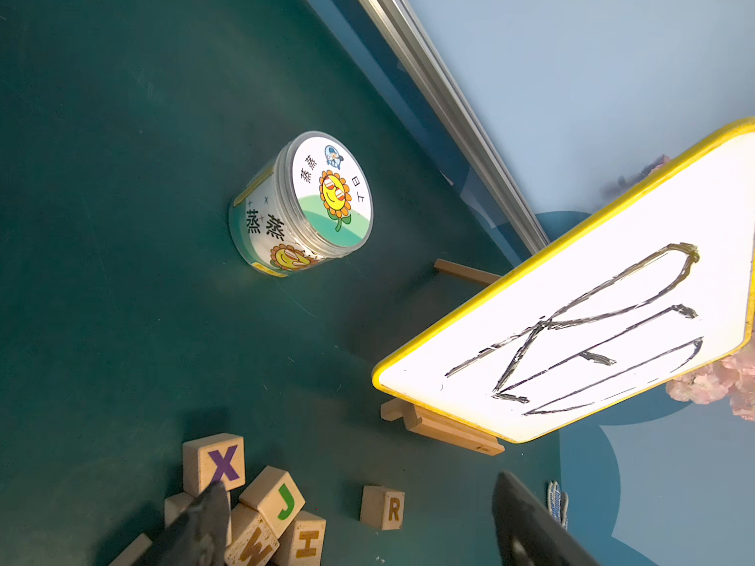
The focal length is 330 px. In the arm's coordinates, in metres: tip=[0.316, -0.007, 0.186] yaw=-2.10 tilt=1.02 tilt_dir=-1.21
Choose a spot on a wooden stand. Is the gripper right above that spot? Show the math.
Wooden stand: pixel (426, 423)
Spot straight below the gripper: (164, 432)
Offset right in the picture ≈ 0.208 m
Offset up in the picture ≈ -0.006 m, ignoring height (the point only appears above the landing spot because of the viewpoint)
Picture right, in the arm's axes = (cos(yaw), sin(yaw)) = (cos(-2.10), sin(-2.10)) = (-0.505, -0.863)
Picture up, in the arm's axes = (-sin(yaw), cos(yaw)) = (0.863, -0.505)
Move = offset right × picture right + offset up × picture up = 0.208 × (-0.505, -0.863) + (-0.006) × (0.863, -0.505) = (-0.110, -0.176) m
New position = tip + move = (0.316, -0.007) + (-0.110, -0.176) = (0.206, -0.183) m
Length of the move = √((-0.110)² + (-0.176)²) = 0.208 m
Lined up (within 0.02 m)? 0.208 ≥ 0.02, so no
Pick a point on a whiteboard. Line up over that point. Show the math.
Whiteboard: pixel (626, 305)
Spot straight below the gripper: (164, 432)
Offset right in the picture ≈ 0.259 m
Offset up in the picture ≈ 0.083 m
Picture right, in the arm's axes = (cos(yaw), sin(yaw)) = (cos(-2.10), sin(-2.10)) = (-0.505, -0.863)
Picture up, in the arm's axes = (-sin(yaw), cos(yaw)) = (0.863, -0.505)
Move = offset right × picture right + offset up × picture up = 0.259 × (-0.505, -0.863) + 0.083 × (0.863, -0.505) = (-0.059, -0.265) m
New position = tip + move = (0.316, -0.007) + (-0.059, -0.265) = (0.257, -0.272) m
Length of the move = √((-0.059)² + (-0.265)²) = 0.271 m
Lined up already (within 0.02 m)? 0.271 ≥ 0.02, so no
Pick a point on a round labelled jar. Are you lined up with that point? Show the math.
Round labelled jar: pixel (301, 211)
Spot straight below the gripper: (164, 432)
Offset right in the picture ≈ 0.037 m
Offset up in the picture ≈ 0.126 m
Picture right, in the arm's axes = (cos(yaw), sin(yaw)) = (cos(-2.10), sin(-2.10)) = (-0.505, -0.863)
Picture up, in the arm's axes = (-sin(yaw), cos(yaw)) = (0.863, -0.505)
Move = offset right × picture right + offset up × picture up = 0.037 × (-0.505, -0.863) + 0.126 × (0.863, -0.505) = (0.090, -0.096) m
New position = tip + move = (0.316, -0.007) + (0.090, -0.096) = (0.406, -0.103) m
Length of the move = √(0.090² + (-0.096)²) = 0.132 m
Lined up (within 0.02 m)? 0.132 ≥ 0.02, so no
